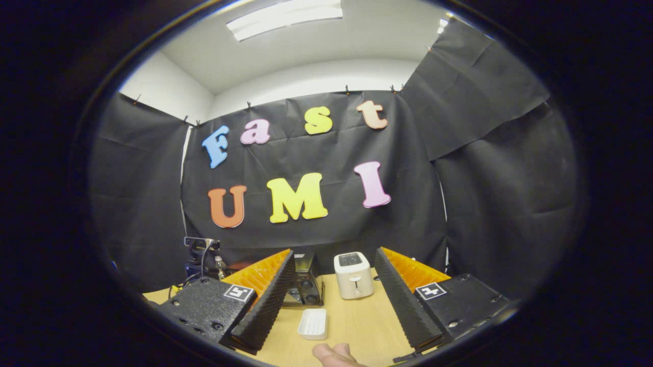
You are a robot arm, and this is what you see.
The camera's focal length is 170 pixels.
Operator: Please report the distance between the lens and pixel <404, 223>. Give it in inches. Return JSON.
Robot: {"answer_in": 35.4}
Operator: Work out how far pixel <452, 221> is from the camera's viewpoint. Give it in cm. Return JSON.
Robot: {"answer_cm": 73.8}
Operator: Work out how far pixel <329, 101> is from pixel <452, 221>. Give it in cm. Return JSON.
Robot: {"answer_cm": 124.2}
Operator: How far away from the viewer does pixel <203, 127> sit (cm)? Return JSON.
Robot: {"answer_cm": 103.6}
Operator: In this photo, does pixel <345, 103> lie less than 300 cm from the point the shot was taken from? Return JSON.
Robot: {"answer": true}
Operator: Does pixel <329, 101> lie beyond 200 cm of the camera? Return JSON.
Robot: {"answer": false}
